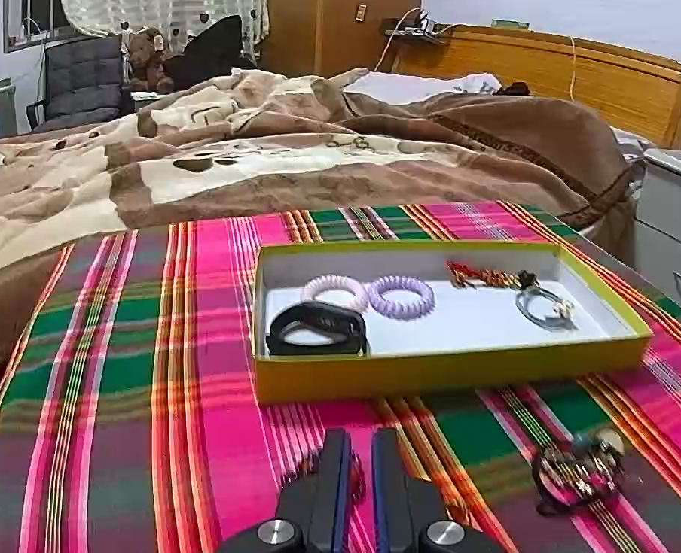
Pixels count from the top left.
Say the depth of the surface at (x=633, y=146). (Unit: cm) A rough figure will do. Number only.
Answer:
102
How far does the camera sit from the surface at (x=467, y=344)? (Unit: cm) A rough figure will do. Number only.
Answer:
32
Please report the distance between the lens and the surface at (x=65, y=22). (Unit: cm) A rough figure will do. Number only.
Answer:
195
Give me the direct distance from the surface at (x=467, y=344) to the surface at (x=364, y=311). (Unit: cm) A rough figure will do. Number only.
Answer:
8
Camera-wise, the surface at (x=63, y=544) or the surface at (x=188, y=142), which is closer?
Answer:
surface at (x=63, y=544)
What distance separates the surface at (x=364, y=311) from the camera? (Unit: cm) A rough figure will do. Number only.
Answer:
35
From the camera's point of view, is the surface at (x=511, y=133) more than 50cm away?
Answer:
Yes
Report the point-to-point distance between the surface at (x=188, y=142) and the surface at (x=511, y=133). (Unit: cm) A rough figure will do. Number only.
Answer:
79
